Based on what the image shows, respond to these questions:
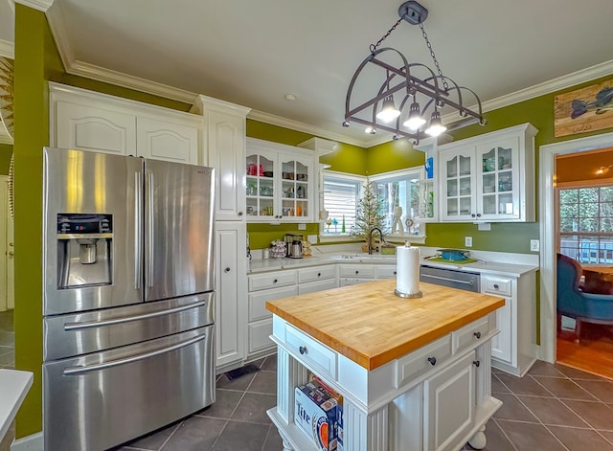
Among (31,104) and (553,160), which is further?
(553,160)

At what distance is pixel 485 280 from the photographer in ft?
8.64

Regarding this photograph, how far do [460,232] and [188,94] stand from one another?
3438 mm

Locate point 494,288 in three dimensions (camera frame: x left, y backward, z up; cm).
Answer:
(-175, -257, -59)

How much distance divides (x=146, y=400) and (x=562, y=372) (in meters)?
3.51

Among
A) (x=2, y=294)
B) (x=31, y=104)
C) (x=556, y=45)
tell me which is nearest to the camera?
(x=31, y=104)

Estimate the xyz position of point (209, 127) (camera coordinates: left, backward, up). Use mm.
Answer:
(864, -2459, 868)

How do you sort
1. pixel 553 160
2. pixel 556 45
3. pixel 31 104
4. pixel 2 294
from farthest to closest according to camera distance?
1. pixel 2 294
2. pixel 553 160
3. pixel 556 45
4. pixel 31 104

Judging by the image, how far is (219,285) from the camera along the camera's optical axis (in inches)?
98.0

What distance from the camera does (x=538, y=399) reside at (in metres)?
2.18

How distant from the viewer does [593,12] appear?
175cm

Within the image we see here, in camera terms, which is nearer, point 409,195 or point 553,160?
point 553,160

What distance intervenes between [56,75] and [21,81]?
0.56 meters

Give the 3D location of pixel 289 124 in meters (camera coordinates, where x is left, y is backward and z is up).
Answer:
(0.22, -3.62, 1.33)

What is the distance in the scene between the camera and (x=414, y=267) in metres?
1.63

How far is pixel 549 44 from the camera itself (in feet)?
6.76

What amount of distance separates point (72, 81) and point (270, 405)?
3.10 meters

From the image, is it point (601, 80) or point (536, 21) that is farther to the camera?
point (601, 80)

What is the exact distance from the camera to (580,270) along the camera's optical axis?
3.16 m

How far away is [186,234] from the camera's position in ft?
6.63

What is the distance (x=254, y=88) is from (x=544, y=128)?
2.91 meters

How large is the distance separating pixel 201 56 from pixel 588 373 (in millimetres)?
4369

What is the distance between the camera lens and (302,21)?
1836 mm
